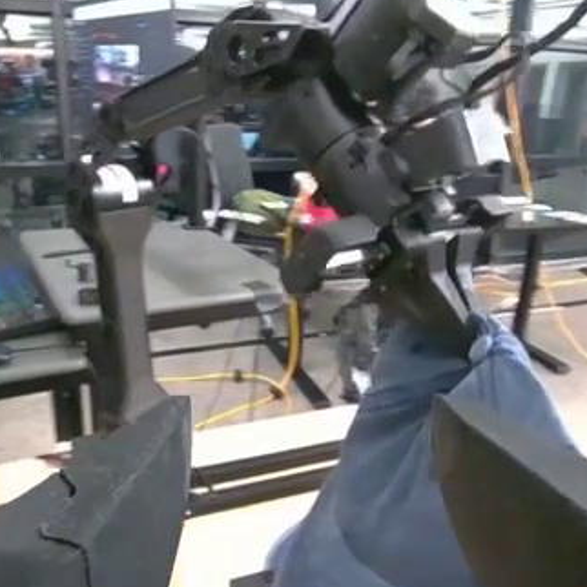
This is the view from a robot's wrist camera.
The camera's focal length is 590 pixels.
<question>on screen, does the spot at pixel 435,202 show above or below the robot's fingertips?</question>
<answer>above</answer>
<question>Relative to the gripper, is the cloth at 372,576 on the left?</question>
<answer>no</answer>
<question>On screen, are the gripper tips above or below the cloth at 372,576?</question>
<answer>above</answer>
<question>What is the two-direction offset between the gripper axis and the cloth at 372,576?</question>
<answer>right by 5.6 centimetres / down by 22.6 centimetres</answer>
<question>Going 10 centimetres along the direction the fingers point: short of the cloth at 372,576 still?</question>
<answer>yes</answer>
